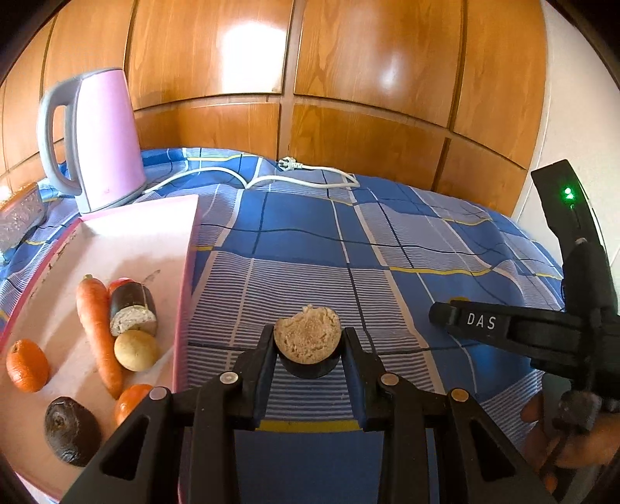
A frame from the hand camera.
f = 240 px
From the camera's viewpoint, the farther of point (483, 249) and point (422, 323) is point (483, 249).
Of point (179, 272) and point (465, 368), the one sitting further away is point (179, 272).
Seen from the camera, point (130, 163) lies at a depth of two hundred seventy-four millimetres.
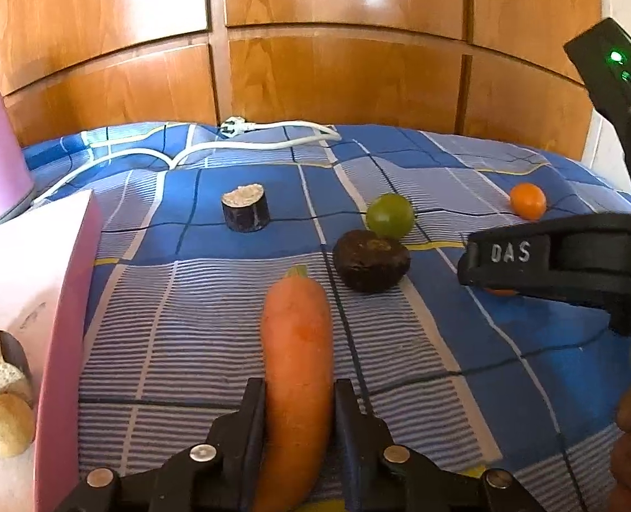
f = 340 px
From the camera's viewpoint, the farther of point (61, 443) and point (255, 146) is point (255, 146).
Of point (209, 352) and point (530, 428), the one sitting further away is point (209, 352).
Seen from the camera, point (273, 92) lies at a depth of four hundred fifty-seven millimetres.
